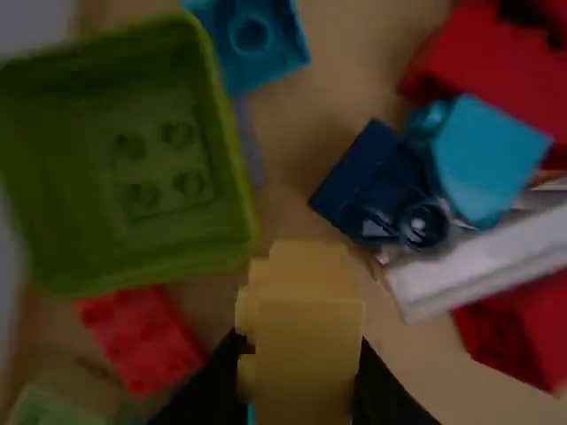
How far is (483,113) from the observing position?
107 mm

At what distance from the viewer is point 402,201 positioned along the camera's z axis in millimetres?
113

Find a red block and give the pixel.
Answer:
(142,336)

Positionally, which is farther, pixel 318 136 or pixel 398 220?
pixel 318 136

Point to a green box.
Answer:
[133, 168]

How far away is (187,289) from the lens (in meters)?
0.152

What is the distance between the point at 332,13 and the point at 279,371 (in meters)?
0.130

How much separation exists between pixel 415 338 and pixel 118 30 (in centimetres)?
15.9

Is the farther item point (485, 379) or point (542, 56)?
point (485, 379)

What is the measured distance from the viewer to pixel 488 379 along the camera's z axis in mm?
153

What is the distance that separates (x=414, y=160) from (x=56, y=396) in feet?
0.580

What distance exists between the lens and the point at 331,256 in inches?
3.23

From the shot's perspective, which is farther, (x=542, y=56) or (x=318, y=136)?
(x=318, y=136)

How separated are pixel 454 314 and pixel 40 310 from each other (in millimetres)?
184

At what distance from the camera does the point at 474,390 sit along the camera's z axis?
154 millimetres

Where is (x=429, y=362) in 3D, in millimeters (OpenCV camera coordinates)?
(62, 65, 153)

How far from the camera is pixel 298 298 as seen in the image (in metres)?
0.060

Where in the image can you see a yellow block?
(306,336)

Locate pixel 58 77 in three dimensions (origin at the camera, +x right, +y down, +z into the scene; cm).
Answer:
(-7.4, -4.4, 11.0)

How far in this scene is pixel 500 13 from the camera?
0.350 feet
